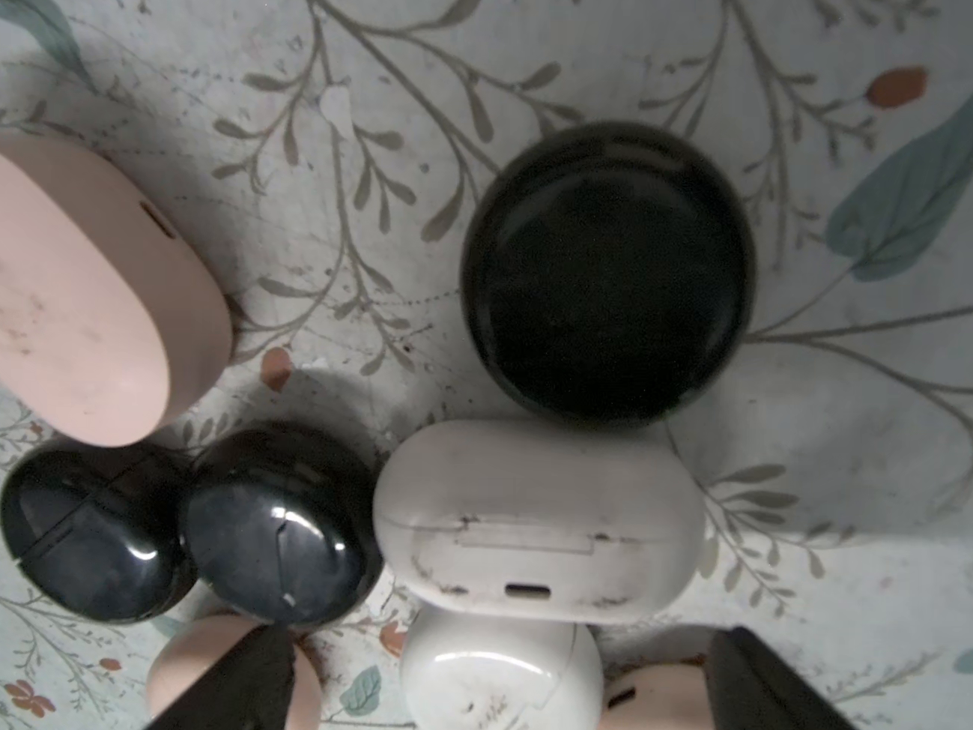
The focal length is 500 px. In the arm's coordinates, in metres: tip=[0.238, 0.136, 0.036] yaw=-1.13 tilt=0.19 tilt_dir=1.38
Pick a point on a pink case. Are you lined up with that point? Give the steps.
Pink case: pixel (55, 273)
Spot straight below the gripper: (514, 616)
Offset right in the image ≈ -0.082 m
Offset up in the image ≈ 0.064 m
Image right, in the arm's axes = (cos(yaw), sin(yaw)) = (cos(-1.13), sin(-1.13)) = (0.427, -0.904)
Image up, in the arm's axes = (-sin(yaw), cos(yaw)) = (0.904, 0.427)
Move = offset right * image right + offset up * image up = -0.082 * (0.427, -0.904) + 0.064 * (0.904, 0.427) = (0.023, 0.101) m
Target = tip + move = (0.238, 0.136) + (0.023, 0.101) = (0.261, 0.237) m
Length of the move = sqrt(0.023^2 + 0.101^2) = 0.104 m
Lined up (within 0.02 m)? 0.104 >= 0.02, so no
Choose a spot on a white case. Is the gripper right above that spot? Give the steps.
White case: pixel (534, 519)
Spot straight below the gripper: (514, 616)
Offset right in the image ≈ 0.004 m
Offset up in the image ≈ 0.022 m
Image right, in the arm's axes = (cos(yaw), sin(yaw)) = (cos(-1.13), sin(-1.13)) = (0.427, -0.904)
Image up, in the arm's axes = (-sin(yaw), cos(yaw)) = (0.904, 0.427)
Move = offset right * image right + offset up * image up = 0.004 * (0.427, -0.904) + 0.022 * (0.904, 0.427) = (0.022, 0.006) m
Target = tip + move = (0.238, 0.136) + (0.022, 0.006) = (0.260, 0.142) m
Length of the move = sqrt(0.022^2 + 0.006^2) = 0.023 m
Lined up (within 0.02 m)? 0.023 >= 0.02, so no
